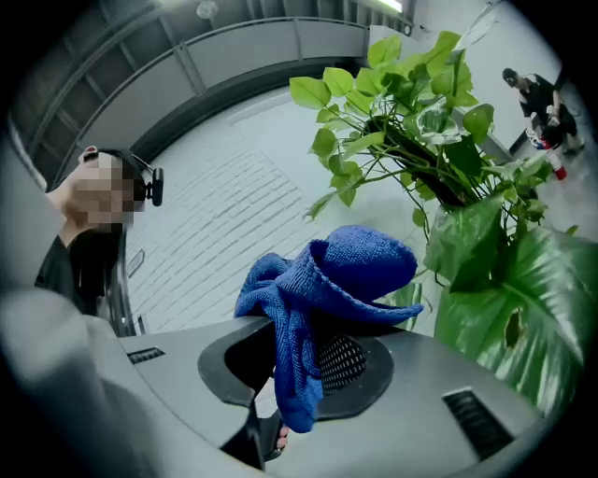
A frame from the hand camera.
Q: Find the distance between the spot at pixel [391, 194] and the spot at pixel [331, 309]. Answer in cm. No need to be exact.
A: Roughly 79 centimetres.
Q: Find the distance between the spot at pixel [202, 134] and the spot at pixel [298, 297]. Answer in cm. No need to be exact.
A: Roughly 186 centimetres.
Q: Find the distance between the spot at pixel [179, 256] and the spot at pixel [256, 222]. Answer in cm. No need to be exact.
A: Roughly 49 centimetres.
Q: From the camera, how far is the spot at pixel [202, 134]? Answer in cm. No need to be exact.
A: Roughly 113 centimetres.
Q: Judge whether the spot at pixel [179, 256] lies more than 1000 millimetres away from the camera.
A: No.
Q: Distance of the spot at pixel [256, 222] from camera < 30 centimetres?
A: No.
